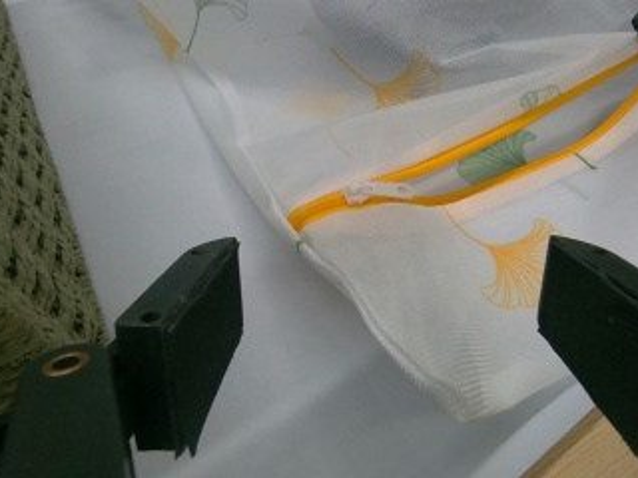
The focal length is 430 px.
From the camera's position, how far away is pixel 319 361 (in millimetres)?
147

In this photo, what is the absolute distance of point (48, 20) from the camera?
13.10 inches

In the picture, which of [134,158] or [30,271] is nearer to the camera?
[30,271]

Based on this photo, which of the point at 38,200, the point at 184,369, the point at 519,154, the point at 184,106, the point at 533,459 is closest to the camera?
the point at 184,369

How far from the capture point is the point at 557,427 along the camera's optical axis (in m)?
0.13

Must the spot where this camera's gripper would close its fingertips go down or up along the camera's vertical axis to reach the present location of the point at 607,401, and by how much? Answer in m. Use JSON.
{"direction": "down", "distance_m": 0.021}

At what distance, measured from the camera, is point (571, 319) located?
8.2cm

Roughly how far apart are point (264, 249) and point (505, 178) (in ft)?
0.38

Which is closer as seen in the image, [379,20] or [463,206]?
[463,206]

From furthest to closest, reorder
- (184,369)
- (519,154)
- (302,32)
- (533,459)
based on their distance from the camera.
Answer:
(302,32) → (519,154) → (533,459) → (184,369)

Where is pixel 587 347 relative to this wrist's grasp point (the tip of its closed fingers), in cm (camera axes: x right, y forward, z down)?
(3.3, -3.6, 1.3)

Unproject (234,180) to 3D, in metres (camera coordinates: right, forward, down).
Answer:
(-0.040, 0.208, -0.028)

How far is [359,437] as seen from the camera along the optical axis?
131 millimetres

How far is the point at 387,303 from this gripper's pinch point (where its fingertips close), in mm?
44

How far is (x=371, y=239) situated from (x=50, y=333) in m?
0.11

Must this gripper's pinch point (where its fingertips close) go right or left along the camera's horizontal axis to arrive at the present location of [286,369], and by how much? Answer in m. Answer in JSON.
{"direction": "left", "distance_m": 0.028}

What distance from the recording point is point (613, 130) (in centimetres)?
21.2

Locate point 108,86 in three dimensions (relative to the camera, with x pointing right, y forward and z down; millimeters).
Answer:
(-127, 270, -93)

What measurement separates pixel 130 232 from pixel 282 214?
0.218 ft

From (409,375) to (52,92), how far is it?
0.27 m

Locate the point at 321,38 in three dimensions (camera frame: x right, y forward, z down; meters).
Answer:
(0.002, 0.288, -0.134)

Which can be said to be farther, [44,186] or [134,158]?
[134,158]

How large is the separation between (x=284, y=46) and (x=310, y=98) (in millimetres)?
63

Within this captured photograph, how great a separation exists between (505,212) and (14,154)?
0.20 metres

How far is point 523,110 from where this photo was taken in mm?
224

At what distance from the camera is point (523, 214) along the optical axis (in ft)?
0.60

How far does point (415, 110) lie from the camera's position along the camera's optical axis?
227mm
